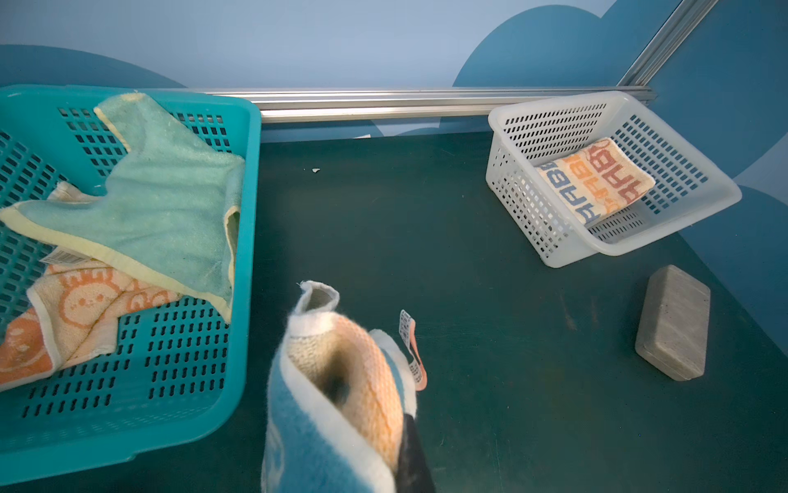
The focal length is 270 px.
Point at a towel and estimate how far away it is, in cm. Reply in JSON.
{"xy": [160, 230], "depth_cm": 30.0}
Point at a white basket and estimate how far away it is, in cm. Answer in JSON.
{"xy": [543, 129], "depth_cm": 47.5}
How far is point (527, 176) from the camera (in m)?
0.358
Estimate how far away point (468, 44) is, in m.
0.422
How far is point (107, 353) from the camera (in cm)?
27.0
